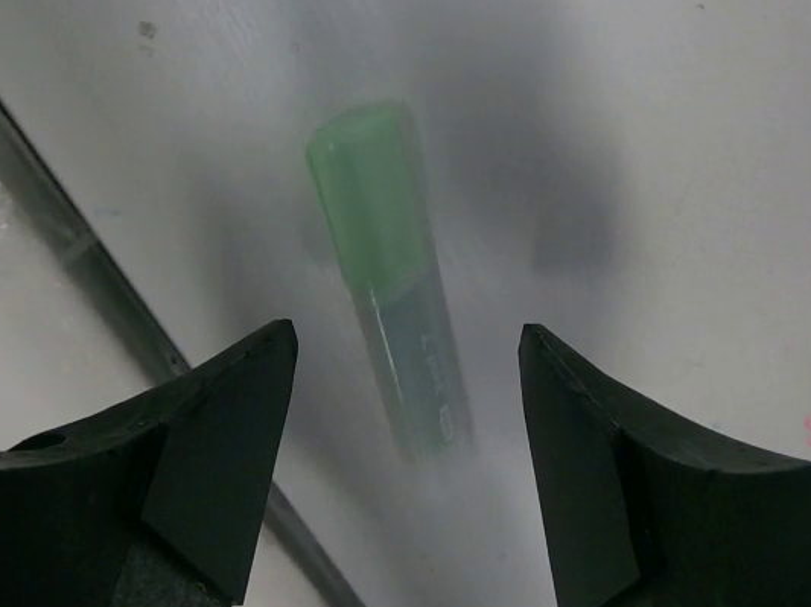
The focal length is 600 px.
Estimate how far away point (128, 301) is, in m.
0.175
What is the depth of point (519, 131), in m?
0.146
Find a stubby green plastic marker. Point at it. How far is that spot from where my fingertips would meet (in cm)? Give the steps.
Where the fingertips would meet: pixel (403, 337), depth ≈ 14.9 cm
Stubby green plastic marker: pixel (382, 265), depth ≈ 16.5 cm
Ahead = object depth - fingertip depth = 16.5 - 14.9 = 1.6 cm
Right of the fingertips ≈ -0.6 cm
Down from the fingertips ≈ -1.8 cm
Distance = √(ahead² + right² + down²) = √(1.6² + (-0.6)² + (-1.8)²) = 2.5 cm
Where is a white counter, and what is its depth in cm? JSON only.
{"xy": [688, 52], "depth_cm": 13.6}
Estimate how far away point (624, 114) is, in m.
0.143
